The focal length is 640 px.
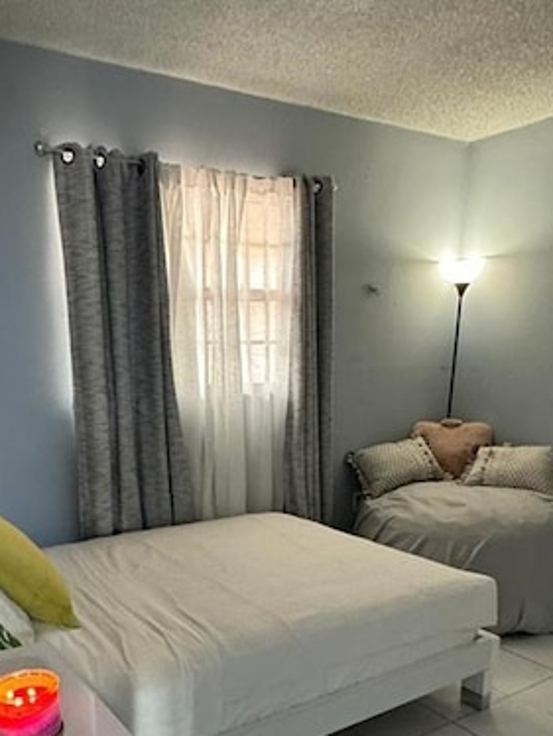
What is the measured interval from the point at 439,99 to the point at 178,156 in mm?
1271

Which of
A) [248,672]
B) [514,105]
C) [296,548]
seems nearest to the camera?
[248,672]

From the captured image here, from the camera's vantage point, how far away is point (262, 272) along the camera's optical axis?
10.7 feet

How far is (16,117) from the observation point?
2750 millimetres

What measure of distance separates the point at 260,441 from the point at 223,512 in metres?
0.41

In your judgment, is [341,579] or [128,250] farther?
[128,250]

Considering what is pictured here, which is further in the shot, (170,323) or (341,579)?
(170,323)

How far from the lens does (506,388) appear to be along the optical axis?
3820 mm

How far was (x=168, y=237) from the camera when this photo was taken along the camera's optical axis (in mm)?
3000

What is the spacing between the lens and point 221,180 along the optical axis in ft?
10.4

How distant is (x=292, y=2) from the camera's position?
2.50m

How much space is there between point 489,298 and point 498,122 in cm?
86

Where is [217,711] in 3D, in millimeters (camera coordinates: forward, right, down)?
(1534, -159, 927)

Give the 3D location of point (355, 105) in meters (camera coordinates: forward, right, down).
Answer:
(3.52, 0.36, -1.16)

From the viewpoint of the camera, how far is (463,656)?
2130 mm

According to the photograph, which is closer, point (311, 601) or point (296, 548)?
point (311, 601)

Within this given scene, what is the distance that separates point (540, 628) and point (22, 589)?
245 centimetres

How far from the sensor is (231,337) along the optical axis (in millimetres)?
3130

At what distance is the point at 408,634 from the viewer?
6.30 feet

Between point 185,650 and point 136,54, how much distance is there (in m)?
2.33

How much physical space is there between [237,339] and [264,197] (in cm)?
67

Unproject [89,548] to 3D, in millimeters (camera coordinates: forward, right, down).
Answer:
(2462, -765, 745)

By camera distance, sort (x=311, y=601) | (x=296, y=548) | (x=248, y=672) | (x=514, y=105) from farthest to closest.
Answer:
(x=514, y=105), (x=296, y=548), (x=311, y=601), (x=248, y=672)
